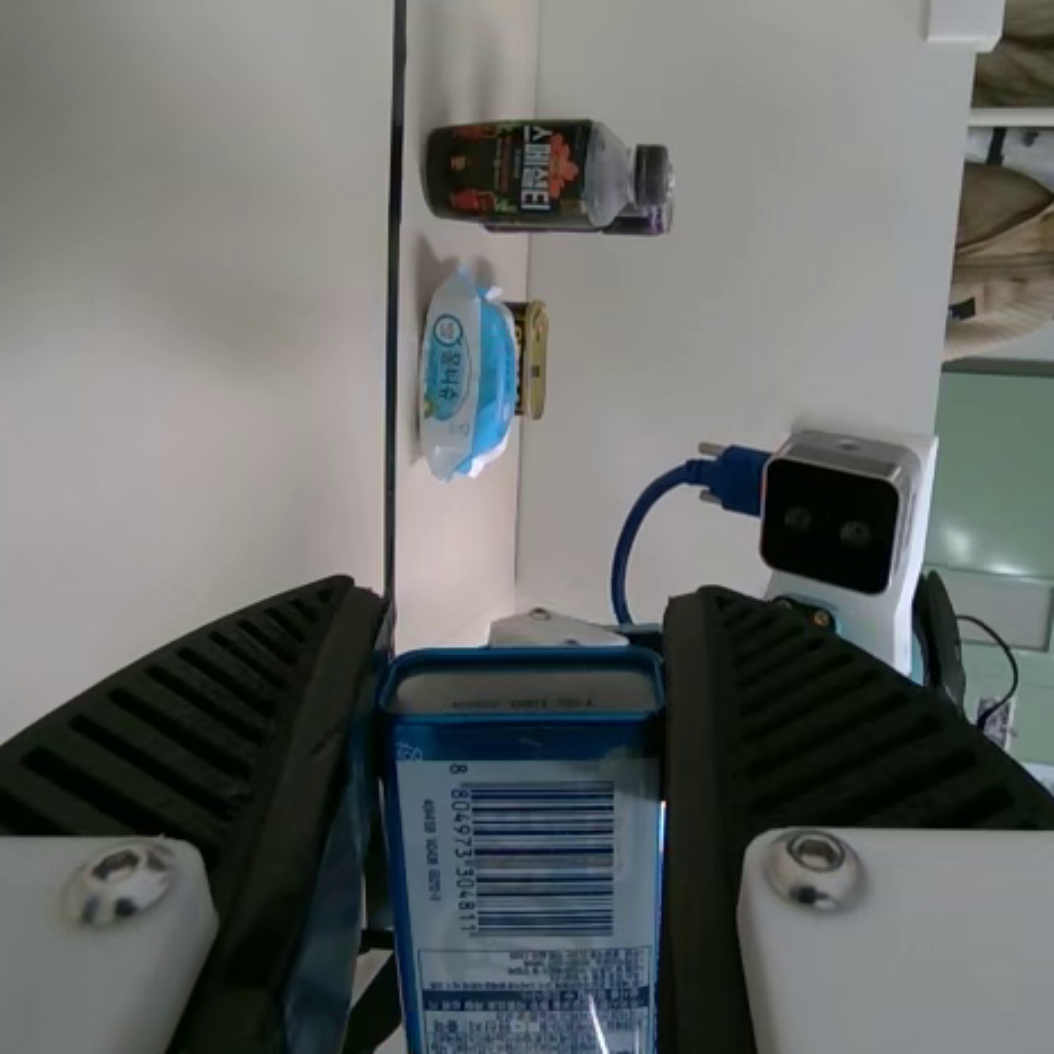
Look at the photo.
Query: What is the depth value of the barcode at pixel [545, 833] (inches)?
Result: 4.3 in.
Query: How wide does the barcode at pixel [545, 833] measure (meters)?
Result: 0.017 m.
